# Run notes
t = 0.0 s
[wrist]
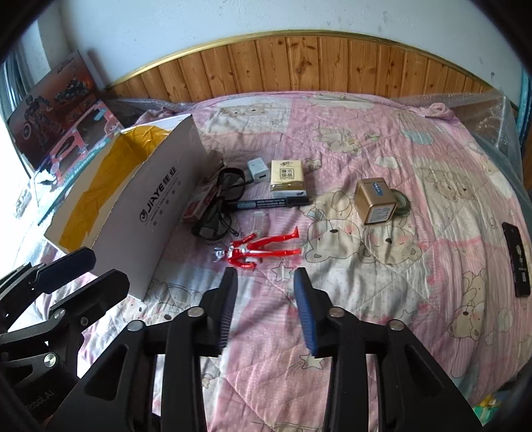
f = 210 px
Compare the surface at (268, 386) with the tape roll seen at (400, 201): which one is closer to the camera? the surface at (268, 386)
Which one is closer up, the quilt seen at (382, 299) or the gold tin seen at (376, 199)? the quilt
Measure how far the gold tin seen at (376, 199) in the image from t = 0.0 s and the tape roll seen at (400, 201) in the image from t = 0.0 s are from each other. 8.7 cm
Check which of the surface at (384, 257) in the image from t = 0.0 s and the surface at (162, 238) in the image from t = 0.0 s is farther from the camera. the surface at (162, 238) in the image from t = 0.0 s
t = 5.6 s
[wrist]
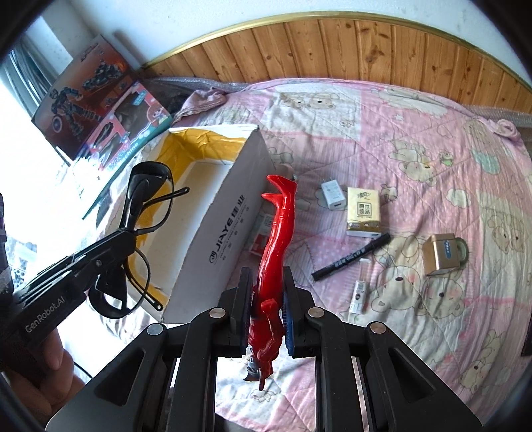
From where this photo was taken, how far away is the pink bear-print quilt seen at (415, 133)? 33.8 cm
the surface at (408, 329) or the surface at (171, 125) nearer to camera the surface at (408, 329)
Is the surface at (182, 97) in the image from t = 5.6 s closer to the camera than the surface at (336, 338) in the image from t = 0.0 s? no
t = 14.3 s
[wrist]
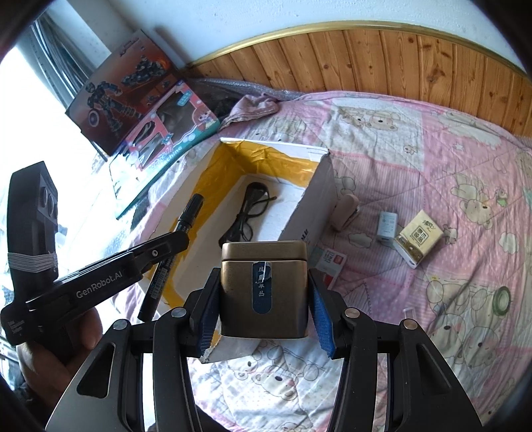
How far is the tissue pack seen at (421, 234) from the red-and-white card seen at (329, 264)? 15.0 cm
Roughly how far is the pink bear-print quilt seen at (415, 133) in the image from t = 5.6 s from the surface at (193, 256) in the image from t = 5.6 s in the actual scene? 50.4 cm
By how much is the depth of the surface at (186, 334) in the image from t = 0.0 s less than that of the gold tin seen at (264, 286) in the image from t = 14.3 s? 3.7 cm
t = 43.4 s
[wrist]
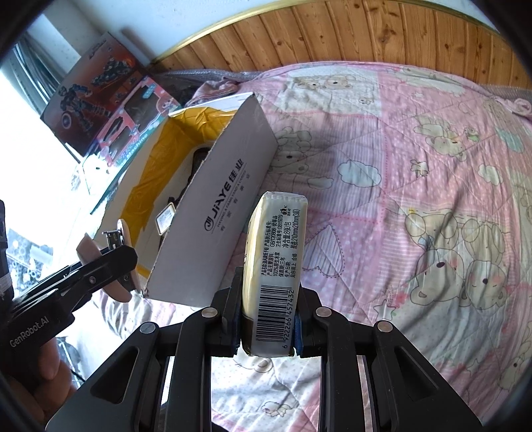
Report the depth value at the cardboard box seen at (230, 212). 27.0 cm
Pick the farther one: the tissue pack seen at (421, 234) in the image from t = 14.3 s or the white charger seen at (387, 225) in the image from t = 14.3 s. the white charger
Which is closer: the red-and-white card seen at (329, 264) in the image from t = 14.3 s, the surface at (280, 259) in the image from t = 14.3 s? the surface at (280, 259) in the image from t = 14.3 s
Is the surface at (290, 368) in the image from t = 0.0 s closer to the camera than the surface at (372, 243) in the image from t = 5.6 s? yes
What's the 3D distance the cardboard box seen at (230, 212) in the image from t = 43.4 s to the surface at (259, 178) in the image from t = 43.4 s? 8.2 cm
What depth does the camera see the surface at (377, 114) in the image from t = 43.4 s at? 31.2 cm
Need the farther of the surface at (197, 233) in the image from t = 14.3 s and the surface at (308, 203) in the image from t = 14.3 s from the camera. the surface at (197, 233) in the image from t = 14.3 s
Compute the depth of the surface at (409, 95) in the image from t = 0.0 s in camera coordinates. 46.1 cm
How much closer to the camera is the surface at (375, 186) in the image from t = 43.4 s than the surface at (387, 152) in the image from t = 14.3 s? 9.1 cm
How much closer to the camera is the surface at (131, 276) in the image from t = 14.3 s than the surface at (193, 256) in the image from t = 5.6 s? 13.4 cm
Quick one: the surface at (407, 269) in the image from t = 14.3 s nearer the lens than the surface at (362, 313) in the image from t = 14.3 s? no
